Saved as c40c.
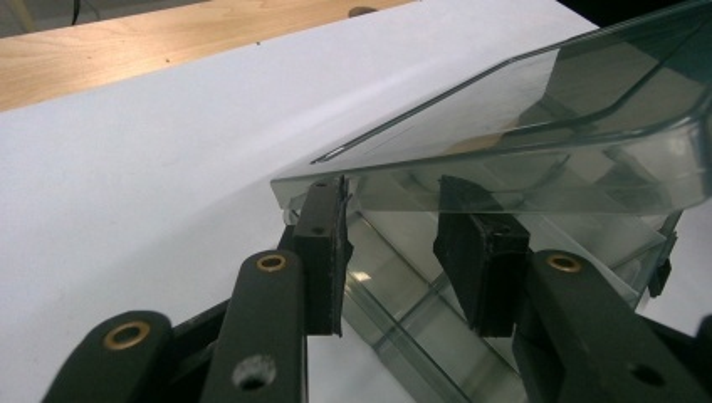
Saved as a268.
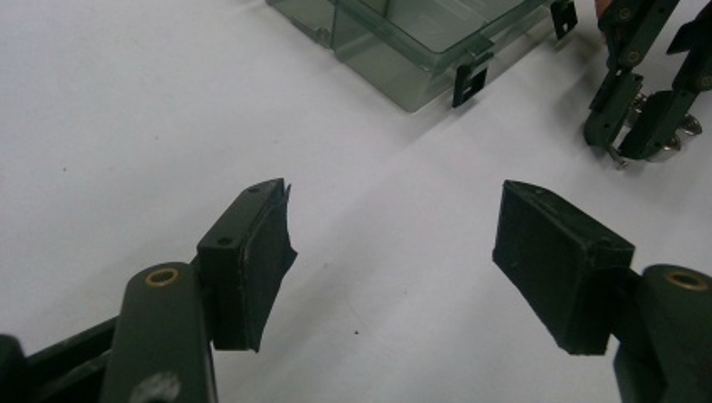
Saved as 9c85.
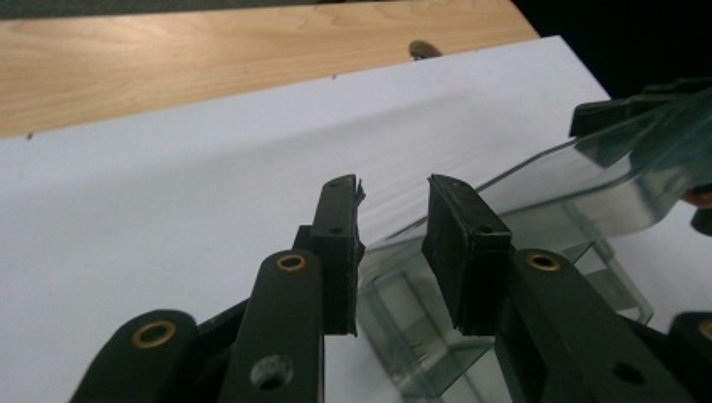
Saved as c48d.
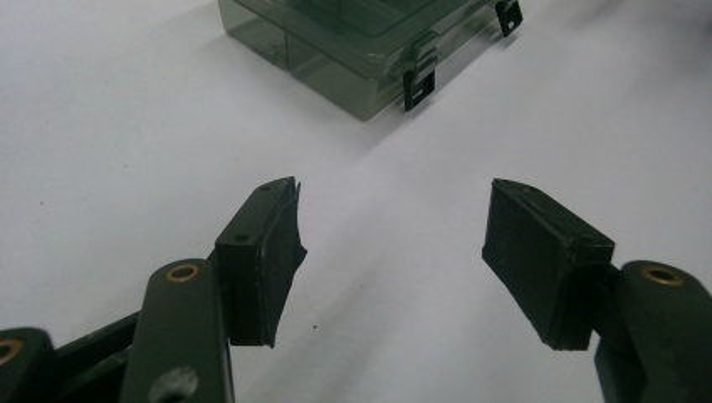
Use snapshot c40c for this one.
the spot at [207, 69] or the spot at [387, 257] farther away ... the spot at [207, 69]
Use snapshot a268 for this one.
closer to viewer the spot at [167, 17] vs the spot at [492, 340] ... the spot at [492, 340]
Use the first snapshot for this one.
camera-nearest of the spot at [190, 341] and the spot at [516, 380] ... the spot at [190, 341]
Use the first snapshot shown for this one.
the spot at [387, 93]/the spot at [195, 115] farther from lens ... the spot at [387, 93]
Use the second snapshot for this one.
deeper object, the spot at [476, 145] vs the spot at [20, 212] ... the spot at [476, 145]
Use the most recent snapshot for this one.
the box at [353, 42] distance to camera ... 185 mm
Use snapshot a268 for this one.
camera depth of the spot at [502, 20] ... 195 mm
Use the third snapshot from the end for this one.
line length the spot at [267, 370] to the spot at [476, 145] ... 151 mm
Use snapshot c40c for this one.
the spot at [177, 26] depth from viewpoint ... 306 mm
